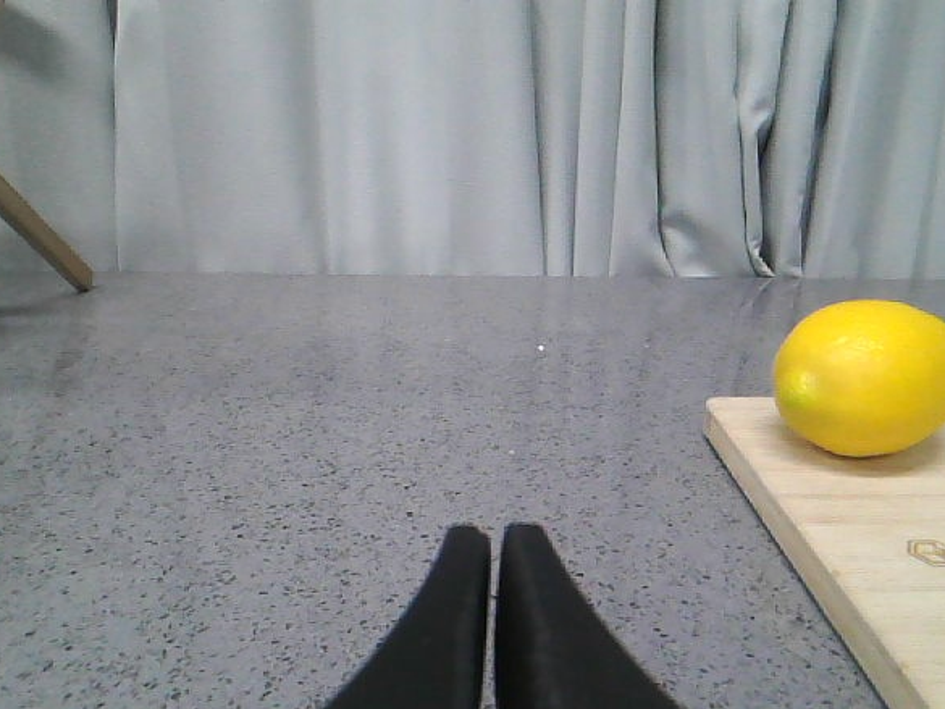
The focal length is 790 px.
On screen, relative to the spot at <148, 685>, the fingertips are higher.
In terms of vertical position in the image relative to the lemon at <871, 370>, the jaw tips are further down.
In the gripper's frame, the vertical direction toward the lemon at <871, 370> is down.
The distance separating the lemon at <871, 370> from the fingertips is 23.9 centimeters.
